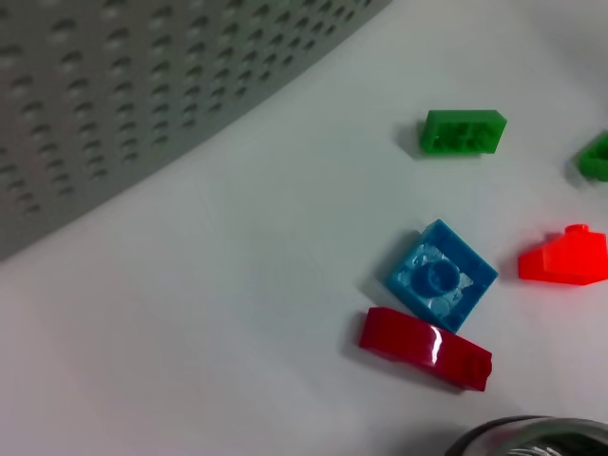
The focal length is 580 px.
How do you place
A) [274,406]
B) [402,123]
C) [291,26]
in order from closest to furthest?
[291,26]
[274,406]
[402,123]

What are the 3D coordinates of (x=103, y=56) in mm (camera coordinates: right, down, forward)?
(-39, -35, 117)

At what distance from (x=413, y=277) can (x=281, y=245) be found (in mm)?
51

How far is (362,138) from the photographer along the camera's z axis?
241 millimetres

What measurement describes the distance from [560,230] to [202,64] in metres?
0.178

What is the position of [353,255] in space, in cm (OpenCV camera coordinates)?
(2.2, 0.9, 22.6)

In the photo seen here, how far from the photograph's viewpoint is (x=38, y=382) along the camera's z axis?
0.187 meters

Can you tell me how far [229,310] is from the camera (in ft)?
0.683

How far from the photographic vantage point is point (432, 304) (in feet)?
0.713

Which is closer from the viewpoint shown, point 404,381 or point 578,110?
point 404,381

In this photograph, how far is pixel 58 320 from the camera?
19.3 cm

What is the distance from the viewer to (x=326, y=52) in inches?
8.84

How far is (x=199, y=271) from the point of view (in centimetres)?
20.9

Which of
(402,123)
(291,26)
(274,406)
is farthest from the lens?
(402,123)

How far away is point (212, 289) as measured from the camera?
0.685 feet

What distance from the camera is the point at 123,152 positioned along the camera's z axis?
165 millimetres

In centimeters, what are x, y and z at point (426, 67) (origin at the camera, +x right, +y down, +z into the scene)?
(5.6, -7.3, 25.8)

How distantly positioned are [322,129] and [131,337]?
0.110 meters

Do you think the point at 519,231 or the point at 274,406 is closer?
the point at 274,406

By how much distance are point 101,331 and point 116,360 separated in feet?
0.037

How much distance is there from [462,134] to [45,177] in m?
0.164

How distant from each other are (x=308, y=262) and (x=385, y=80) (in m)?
0.090

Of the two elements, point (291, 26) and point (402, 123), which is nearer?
point (291, 26)
